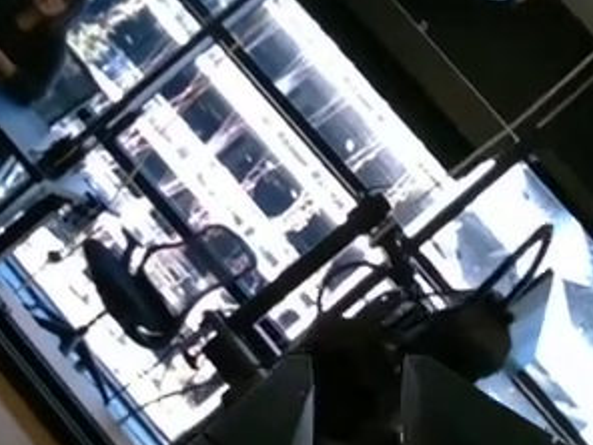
<question>Okay, how far behind the spot at pixel [139, 397] does the spot at pixel [251, 127] sit? No need to be exact.</question>
<answer>Around 0.5m, I think.</answer>
<question>Any idea how far the spot at pixel [479, 147] is from the spot at pixel [251, 127]? No need to be exact.</question>
<answer>Approximately 1.2m.</answer>
<question>The spot at pixel [207, 271] from the spot at pixel [97, 25], distance? No need to be exact.</question>
<answer>roughly 1.4m</answer>
<question>depth of the spot at pixel [207, 271]
No need to be exact.</question>
<answer>Approximately 3.5m.</answer>
<question>Estimate the distance between the camera and the spot at pixel [181, 279]. No need to be exact.</question>
<answer>Depth: 3.4m.</answer>
<question>Camera distance of the spot at pixel [479, 147]? No need to be exact.</question>
<answer>Somewhere near 3.4m.</answer>
<question>How far does the spot at pixel [97, 25] lie from the point of view of this shot? No need to be exact.</question>
<answer>The spot at pixel [97, 25] sits about 3.5m away.</answer>
<question>How far into the scene is the spot at pixel [119, 383], counting from the camera? No need to be exact.</question>
<answer>Somewhere near 3.1m.</answer>
